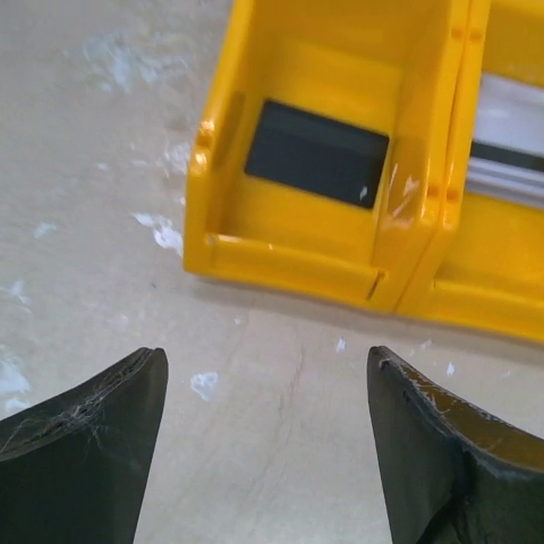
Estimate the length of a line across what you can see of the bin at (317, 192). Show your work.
Actual size ≈ 12.1 cm
Opposite edges: (194, 142), (444, 156)
Size in the image = √((444 − 194)² + (156 − 142)²) = 250 px
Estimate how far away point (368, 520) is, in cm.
28.5
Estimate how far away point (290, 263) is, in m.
0.26
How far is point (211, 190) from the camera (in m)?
0.24
